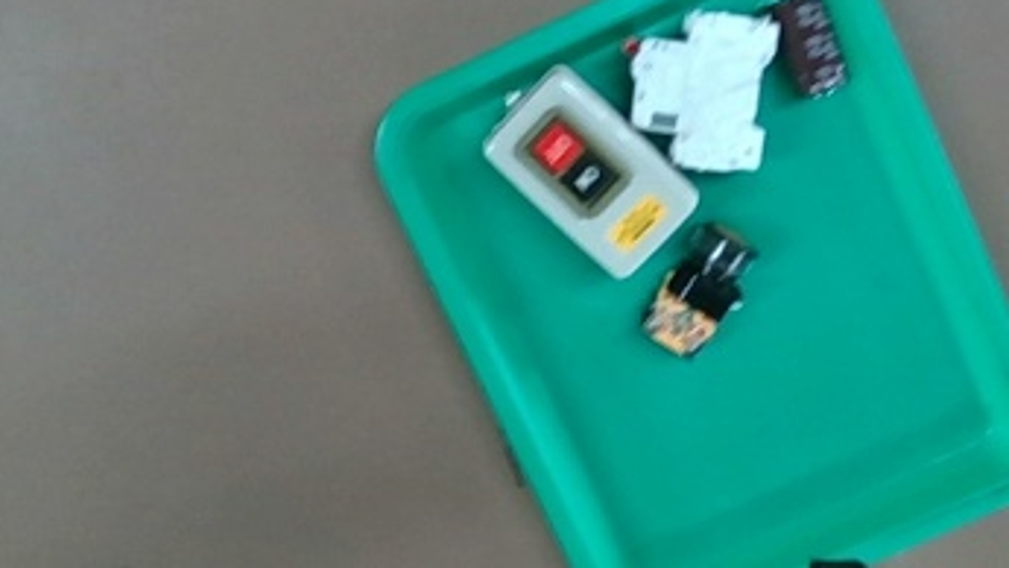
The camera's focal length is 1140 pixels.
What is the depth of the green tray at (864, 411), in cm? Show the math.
Actual size ≈ 26.2 cm
Edge pixels: (489, 394), (955, 182)
Apparent size = √((955 - 489)² + (394 - 182)²) = 512 px
Depth = focal length · actual size / apparent size = 1140 · 26.2 / 512 = 58.3 cm
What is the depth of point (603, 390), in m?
0.613
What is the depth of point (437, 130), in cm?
58.8
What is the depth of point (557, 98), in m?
0.548
